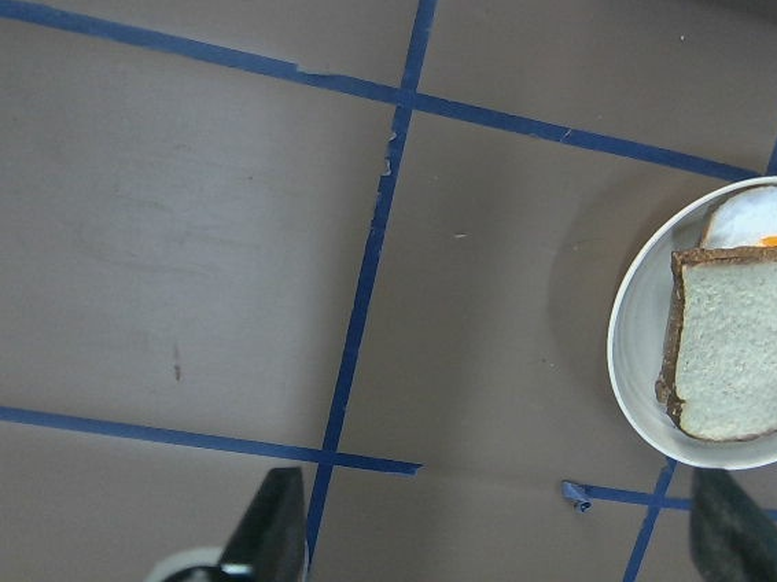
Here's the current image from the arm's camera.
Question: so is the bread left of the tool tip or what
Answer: No.

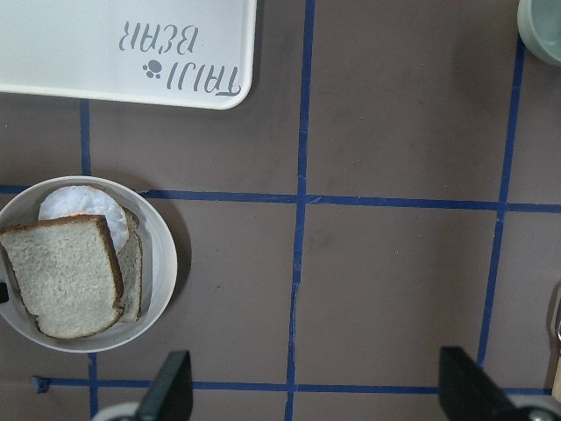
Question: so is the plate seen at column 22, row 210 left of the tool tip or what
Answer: Yes.

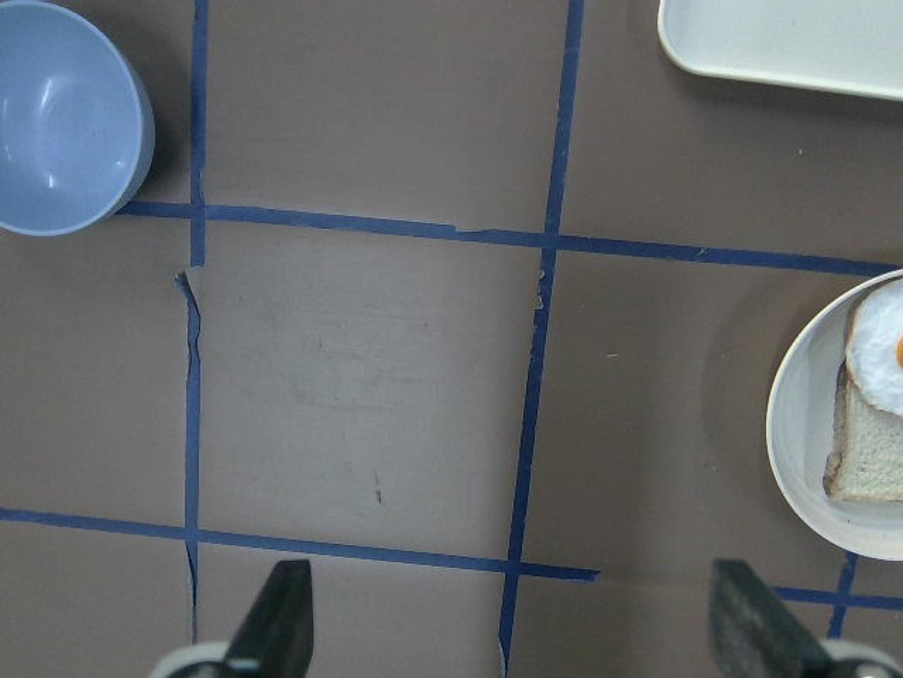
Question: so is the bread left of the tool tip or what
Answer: No.

